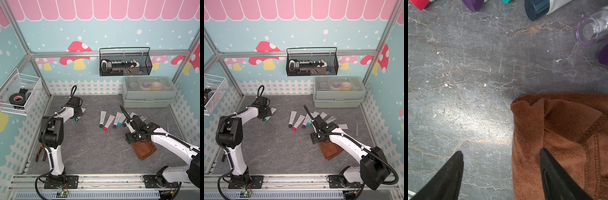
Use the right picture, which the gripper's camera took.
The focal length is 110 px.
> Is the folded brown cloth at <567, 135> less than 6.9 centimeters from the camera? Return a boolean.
false
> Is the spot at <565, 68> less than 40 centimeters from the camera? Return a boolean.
true
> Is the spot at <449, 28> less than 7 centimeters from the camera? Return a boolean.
false
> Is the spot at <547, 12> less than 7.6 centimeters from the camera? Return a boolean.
false
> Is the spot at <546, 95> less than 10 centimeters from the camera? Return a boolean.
false
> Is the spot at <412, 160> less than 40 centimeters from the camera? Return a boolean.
true
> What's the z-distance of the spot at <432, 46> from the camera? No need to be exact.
17 centimeters
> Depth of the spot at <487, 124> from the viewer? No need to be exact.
19 centimeters
